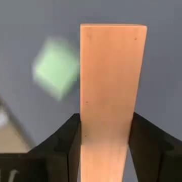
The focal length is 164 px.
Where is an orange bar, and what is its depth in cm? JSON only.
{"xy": [113, 75], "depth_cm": 8.1}
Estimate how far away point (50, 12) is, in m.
0.141
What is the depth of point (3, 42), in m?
0.160
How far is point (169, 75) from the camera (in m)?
0.136
